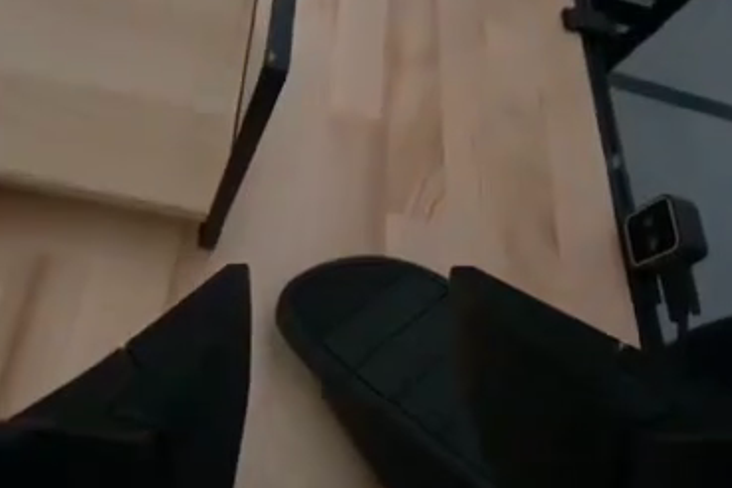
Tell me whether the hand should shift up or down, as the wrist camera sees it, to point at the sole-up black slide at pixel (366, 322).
down

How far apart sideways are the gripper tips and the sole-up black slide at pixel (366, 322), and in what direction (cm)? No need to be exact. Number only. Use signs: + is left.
-3

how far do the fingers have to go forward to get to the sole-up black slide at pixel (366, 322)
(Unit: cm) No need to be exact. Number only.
22

